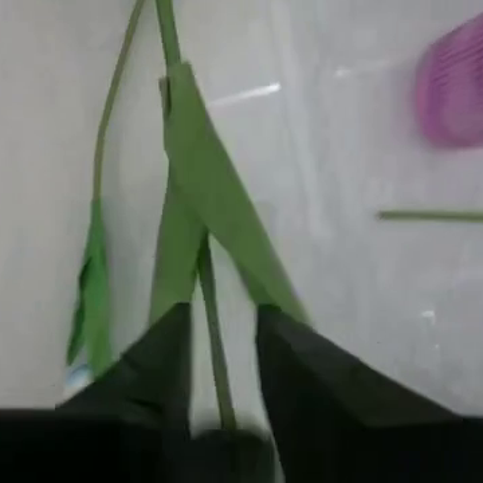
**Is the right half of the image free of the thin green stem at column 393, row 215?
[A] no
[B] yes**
A

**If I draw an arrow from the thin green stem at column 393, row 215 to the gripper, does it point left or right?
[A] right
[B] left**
B

